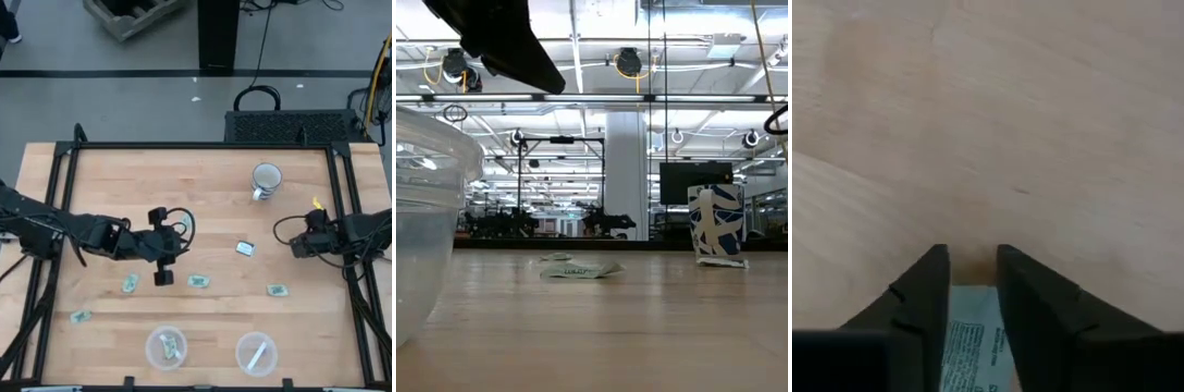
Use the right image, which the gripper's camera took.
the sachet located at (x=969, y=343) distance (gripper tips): 2.5 centimetres.
